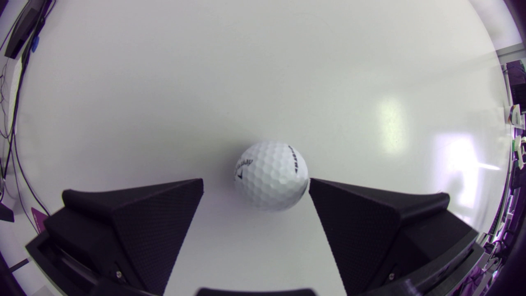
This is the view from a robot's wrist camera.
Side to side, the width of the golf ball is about 4cm.
